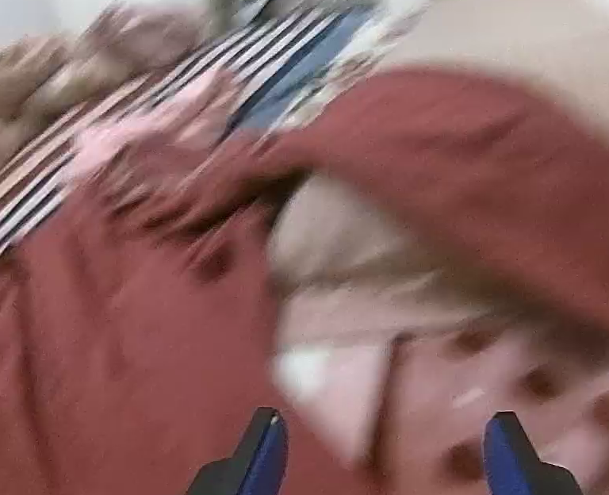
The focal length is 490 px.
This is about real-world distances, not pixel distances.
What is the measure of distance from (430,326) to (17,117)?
1.23 metres

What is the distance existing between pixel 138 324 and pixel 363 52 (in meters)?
0.62

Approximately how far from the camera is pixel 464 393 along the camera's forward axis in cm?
18.7

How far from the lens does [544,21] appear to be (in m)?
0.37

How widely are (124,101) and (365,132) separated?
3.051ft

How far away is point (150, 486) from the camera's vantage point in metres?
0.20

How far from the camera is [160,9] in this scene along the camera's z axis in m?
1.18

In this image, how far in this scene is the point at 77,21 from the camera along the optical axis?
123.88 inches

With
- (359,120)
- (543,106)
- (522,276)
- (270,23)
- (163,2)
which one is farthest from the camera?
(163,2)

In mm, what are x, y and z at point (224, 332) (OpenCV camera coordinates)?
(-43, 44, 254)

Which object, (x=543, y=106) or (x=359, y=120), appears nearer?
(x=543, y=106)

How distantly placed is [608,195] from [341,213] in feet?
0.44

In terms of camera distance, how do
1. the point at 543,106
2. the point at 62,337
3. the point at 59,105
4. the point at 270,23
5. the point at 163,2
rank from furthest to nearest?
the point at 163,2
the point at 270,23
the point at 59,105
the point at 62,337
the point at 543,106

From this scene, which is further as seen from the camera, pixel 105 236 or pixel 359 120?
pixel 105 236

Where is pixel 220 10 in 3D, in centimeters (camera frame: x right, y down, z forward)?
(-37.0, -96.0, 181.2)

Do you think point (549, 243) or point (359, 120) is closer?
point (549, 243)

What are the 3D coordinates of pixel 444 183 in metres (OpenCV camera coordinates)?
(0.061, -0.029, 0.208)

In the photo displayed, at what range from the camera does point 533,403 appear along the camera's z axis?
17.0 centimetres

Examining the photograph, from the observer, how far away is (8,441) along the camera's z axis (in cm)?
24.7

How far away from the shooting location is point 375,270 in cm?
24.8

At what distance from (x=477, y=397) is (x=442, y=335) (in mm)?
41

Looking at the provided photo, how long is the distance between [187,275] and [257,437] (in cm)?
22.3

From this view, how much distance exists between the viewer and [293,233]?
0.28 m
